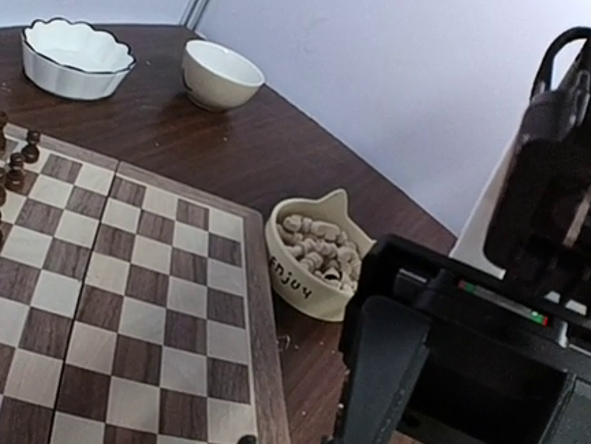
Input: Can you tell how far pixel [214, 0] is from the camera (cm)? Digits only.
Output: 85.7
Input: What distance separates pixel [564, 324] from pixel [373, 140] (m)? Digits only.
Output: 0.700
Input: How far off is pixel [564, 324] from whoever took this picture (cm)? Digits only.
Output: 12.0
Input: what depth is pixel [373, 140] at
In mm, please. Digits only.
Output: 795
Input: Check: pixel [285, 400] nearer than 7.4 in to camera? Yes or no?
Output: No.
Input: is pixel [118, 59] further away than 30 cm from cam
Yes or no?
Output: Yes.
